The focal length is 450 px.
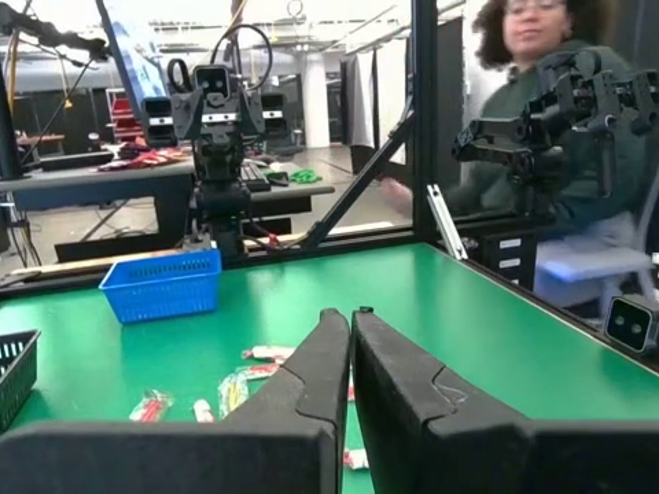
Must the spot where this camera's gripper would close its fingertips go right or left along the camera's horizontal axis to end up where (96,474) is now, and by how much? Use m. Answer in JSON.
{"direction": "left", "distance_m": 0.024}

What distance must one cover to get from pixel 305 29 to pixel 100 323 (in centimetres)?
412.1

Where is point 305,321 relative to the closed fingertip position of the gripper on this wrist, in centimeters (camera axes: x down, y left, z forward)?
(7.1, 3.5, 43.2)

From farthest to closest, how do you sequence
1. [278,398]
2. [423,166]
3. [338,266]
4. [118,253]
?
1. [118,253]
2. [423,166]
3. [338,266]
4. [278,398]

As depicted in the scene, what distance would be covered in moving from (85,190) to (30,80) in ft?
14.816

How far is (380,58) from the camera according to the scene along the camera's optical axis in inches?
157.01

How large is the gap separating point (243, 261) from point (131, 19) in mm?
724

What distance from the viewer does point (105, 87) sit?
4.316 metres

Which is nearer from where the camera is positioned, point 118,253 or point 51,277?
point 51,277

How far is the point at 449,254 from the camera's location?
0.751 meters

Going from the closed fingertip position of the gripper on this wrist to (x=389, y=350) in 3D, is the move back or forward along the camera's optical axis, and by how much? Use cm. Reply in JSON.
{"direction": "back", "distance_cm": 2.8}

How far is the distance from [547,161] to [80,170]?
1.036 m

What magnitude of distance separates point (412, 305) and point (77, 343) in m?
0.412

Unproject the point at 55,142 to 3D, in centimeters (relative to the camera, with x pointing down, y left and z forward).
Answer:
(-105.2, 274.3, 431.0)

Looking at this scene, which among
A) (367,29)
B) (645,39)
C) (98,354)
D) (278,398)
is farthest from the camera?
(367,29)

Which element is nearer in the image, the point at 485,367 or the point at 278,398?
the point at 278,398

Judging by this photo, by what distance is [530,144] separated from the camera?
0.801 metres

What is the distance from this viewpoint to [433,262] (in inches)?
28.07

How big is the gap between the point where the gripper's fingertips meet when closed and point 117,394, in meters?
0.387

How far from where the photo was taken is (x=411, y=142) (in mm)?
780

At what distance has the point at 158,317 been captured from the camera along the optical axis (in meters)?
0.568

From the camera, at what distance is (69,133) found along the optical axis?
4.331 m

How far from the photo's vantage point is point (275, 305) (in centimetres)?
59.2

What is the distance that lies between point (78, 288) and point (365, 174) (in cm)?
50.4

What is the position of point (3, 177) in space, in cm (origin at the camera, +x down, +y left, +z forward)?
(-16.2, 76.2, 99.7)

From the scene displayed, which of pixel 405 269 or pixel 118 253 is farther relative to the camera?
pixel 118 253

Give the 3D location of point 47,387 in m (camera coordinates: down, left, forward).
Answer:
(0.141, 0.283, 0.428)
